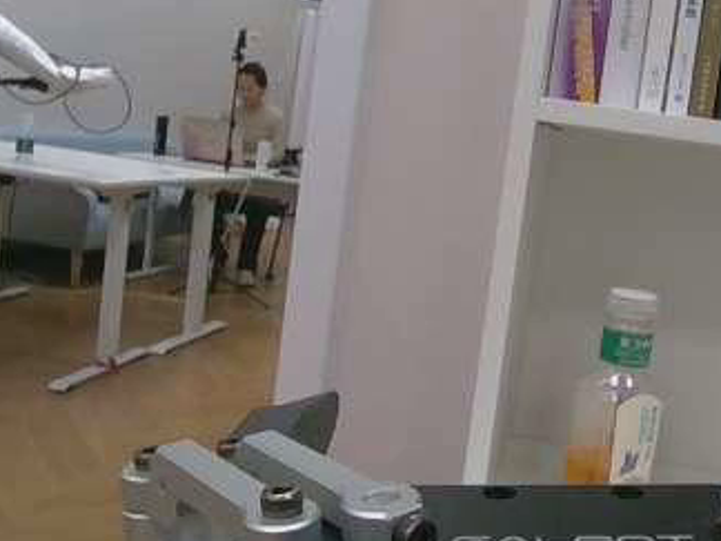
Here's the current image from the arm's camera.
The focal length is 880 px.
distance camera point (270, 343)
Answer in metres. The depth is 3.906 m.
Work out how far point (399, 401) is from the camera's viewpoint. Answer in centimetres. Estimated at 96.3 cm.
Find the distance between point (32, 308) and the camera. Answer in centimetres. The camera is 410.5 cm from point (32, 308).
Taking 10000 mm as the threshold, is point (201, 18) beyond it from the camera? No
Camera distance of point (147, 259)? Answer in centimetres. 506.0 cm, roughly.
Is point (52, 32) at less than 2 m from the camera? No
